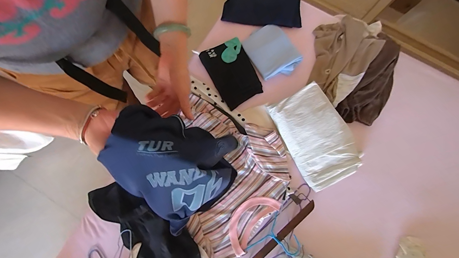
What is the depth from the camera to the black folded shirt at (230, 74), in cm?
79.6
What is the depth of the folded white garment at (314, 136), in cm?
71.7
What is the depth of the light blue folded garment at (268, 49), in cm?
79.0
